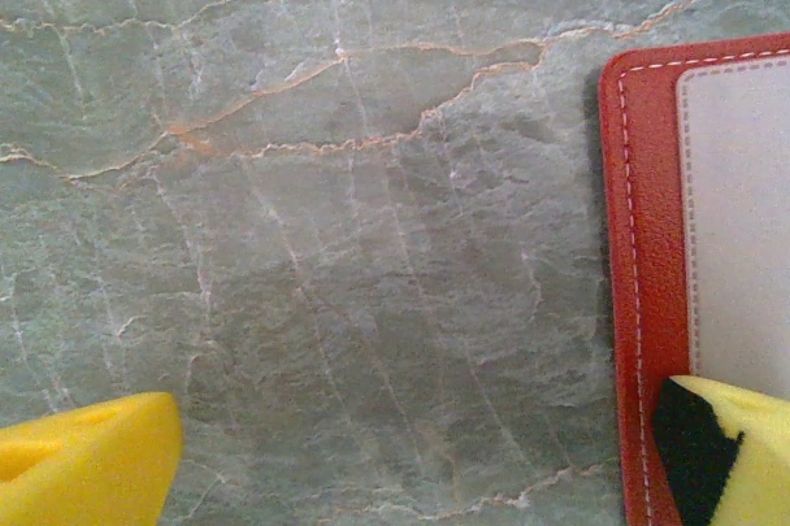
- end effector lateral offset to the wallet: Right: 5.4 centimeters.
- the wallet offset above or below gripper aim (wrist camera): Up: 4.6 centimeters.
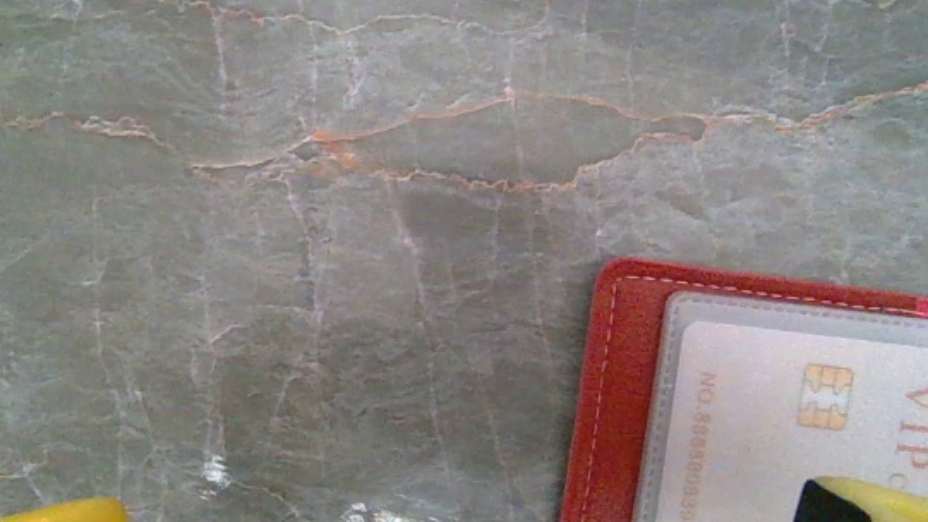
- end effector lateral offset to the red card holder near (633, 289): Right: 3.2 centimeters.
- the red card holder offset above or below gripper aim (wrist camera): Up: 1.4 centimeters.
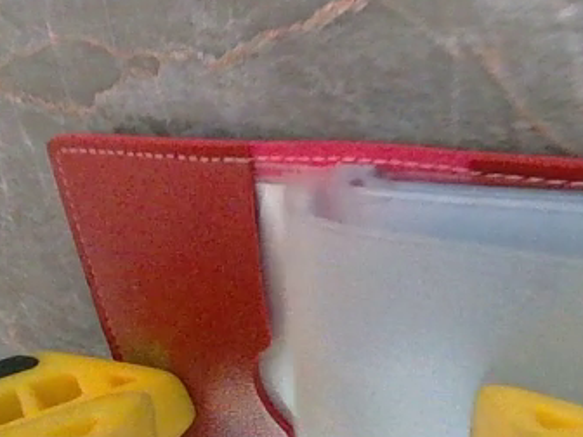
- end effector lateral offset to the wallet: Right: 0.4 centimeters.
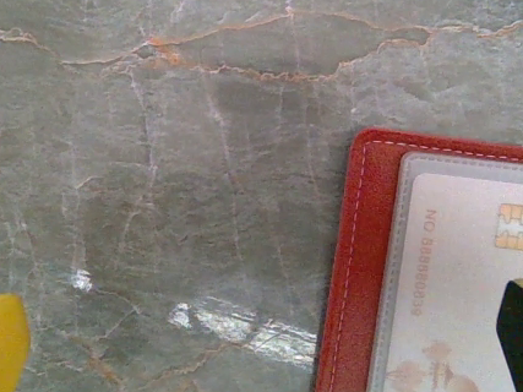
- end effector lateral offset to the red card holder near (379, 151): Right: 3.0 centimeters.
